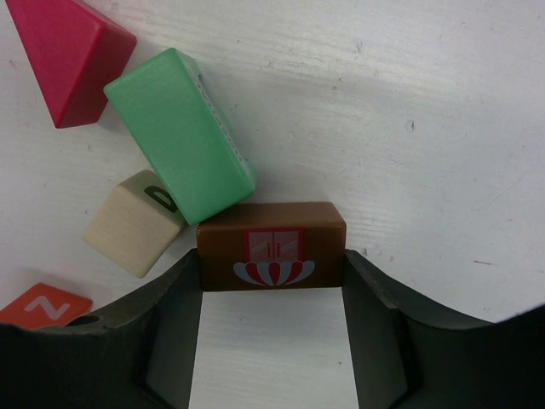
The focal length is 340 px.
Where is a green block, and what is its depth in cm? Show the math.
Location: (169, 114)
Opposite edges: (142, 64), (226, 207)
Span in the image = sqrt((226 - 142)^2 + (207 - 64)^2) = 166 px
True span: about 5.7 cm
Distance from the camera = focal length * true span / span in the image = 340 * 5.7 / 166 = 11.7 cm
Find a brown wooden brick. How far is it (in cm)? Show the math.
Location: (264, 246)
Opposite edges: (198, 248), (345, 243)
Span in the image = sqrt((345 - 198)^2 + (248 - 243)^2) = 147 px
True span: about 5.9 cm
Distance from the camera = focal length * true span / span in the image = 340 * 5.9 / 147 = 13.6 cm
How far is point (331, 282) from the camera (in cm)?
14.0
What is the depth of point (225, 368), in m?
0.188
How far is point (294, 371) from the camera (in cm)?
18.9
